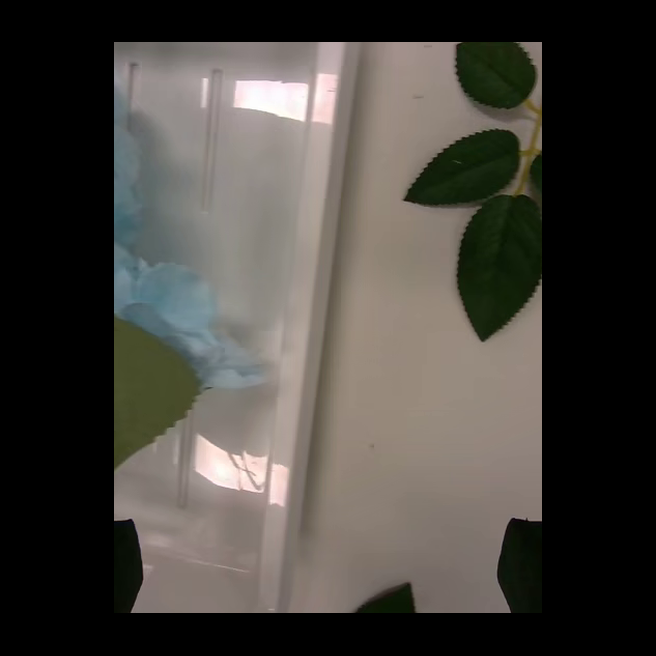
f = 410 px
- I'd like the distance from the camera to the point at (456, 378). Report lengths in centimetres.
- 22.9 cm
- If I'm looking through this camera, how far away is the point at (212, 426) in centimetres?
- 24.3 cm
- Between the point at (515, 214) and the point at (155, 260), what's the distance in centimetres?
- 19.7 cm
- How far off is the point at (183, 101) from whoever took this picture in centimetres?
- 21.8 cm
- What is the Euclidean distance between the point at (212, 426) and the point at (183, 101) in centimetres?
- 18.4 cm
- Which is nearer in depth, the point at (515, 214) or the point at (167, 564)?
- The point at (515, 214)
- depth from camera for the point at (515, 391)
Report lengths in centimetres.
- 22.6 cm
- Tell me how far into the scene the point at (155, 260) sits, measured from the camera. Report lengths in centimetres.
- 23.0 cm
